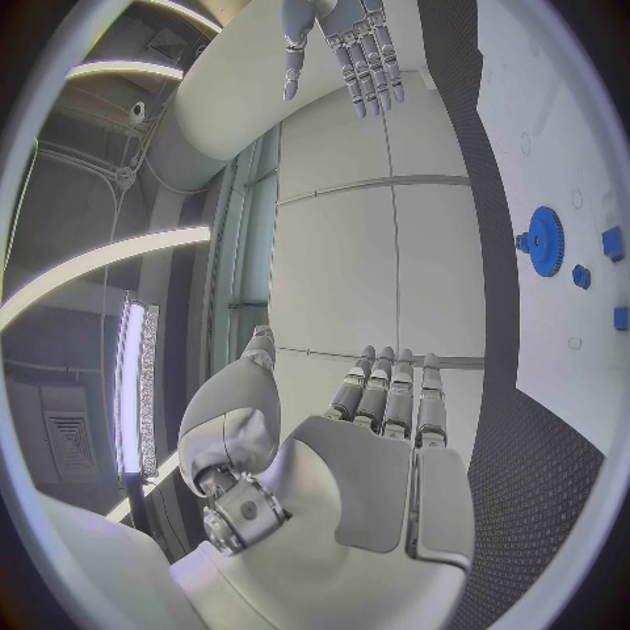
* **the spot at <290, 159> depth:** 127.2 centimeters
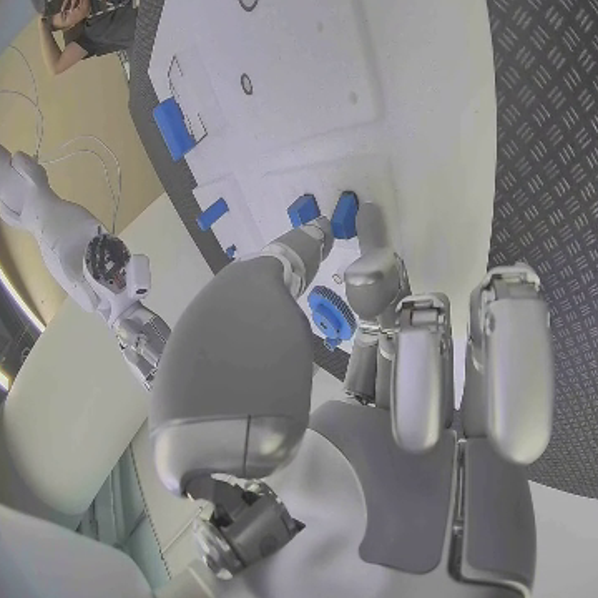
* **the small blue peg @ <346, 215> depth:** 11.7 centimeters
